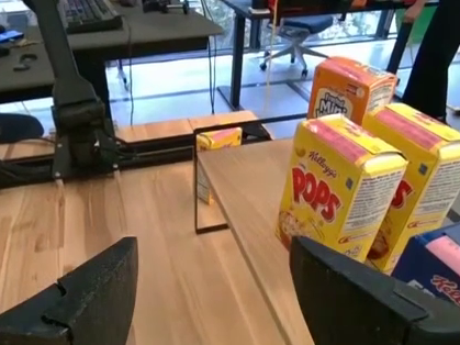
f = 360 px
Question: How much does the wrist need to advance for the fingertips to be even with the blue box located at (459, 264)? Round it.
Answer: Along the tool axis, the blue box located at (459, 264) sits beyond the tool tip by 2 in.

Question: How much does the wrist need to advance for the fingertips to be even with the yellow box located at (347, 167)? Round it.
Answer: Along the tool axis, the yellow box located at (347, 167) sits beyond the tool tip by 5 in.

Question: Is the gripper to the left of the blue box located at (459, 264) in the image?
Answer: Yep

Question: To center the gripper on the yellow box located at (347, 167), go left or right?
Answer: Horizontally, the yellow box located at (347, 167) is offset from the gripper to the right.

